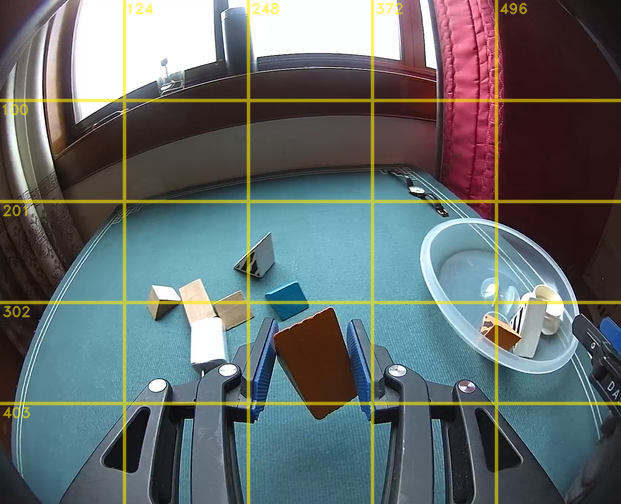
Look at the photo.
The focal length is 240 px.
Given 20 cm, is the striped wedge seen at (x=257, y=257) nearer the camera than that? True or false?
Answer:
false
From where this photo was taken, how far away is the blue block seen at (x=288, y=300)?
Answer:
21.8 cm
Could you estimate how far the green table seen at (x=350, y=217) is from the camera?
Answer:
34.3 cm
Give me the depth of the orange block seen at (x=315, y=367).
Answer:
9.9 cm
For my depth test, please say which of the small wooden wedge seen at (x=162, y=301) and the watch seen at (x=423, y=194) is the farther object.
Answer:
the watch
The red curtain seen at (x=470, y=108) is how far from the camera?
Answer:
29.7 cm
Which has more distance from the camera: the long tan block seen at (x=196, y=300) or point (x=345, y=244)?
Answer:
point (x=345, y=244)
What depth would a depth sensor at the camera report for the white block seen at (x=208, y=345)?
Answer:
17.0 cm
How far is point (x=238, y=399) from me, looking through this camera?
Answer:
6.5 cm
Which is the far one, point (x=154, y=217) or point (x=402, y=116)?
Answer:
point (x=402, y=116)
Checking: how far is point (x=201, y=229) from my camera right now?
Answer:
34.2 cm
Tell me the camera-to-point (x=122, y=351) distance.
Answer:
18.0 cm
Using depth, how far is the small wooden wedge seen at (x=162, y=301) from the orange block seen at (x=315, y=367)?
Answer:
19.5 cm
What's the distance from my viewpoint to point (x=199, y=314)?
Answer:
20.4 cm
